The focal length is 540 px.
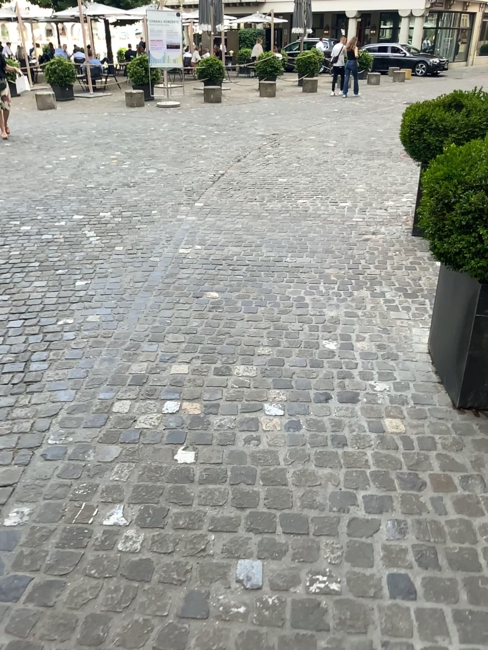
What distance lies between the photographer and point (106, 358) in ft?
9.41

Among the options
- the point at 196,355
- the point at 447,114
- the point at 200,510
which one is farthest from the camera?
the point at 447,114

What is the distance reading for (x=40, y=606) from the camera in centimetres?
155

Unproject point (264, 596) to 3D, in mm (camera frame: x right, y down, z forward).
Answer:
(62, 803, 1555)

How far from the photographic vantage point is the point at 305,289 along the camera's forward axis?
3.68 metres

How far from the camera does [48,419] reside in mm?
2389

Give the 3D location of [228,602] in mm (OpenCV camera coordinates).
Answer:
(-41, 811, 1543)

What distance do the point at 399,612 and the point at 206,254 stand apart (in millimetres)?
3230

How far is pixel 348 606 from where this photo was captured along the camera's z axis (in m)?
1.52

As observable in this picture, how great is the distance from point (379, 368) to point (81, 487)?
1520mm

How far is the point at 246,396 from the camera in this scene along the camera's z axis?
8.27 feet

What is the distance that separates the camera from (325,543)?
173cm

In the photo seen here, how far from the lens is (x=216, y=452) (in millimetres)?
2160

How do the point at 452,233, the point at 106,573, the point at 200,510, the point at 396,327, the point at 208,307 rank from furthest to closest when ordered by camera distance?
the point at 208,307, the point at 396,327, the point at 452,233, the point at 200,510, the point at 106,573

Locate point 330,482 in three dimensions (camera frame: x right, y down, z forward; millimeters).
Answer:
(321, 604, 1983)

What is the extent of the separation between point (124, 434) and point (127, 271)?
1988 mm

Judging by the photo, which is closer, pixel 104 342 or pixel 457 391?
pixel 457 391

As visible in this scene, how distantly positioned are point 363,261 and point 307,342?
4.50ft

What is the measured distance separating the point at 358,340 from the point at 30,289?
2.29 metres

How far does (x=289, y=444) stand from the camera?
2.20 metres

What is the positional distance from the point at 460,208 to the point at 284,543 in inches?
54.1
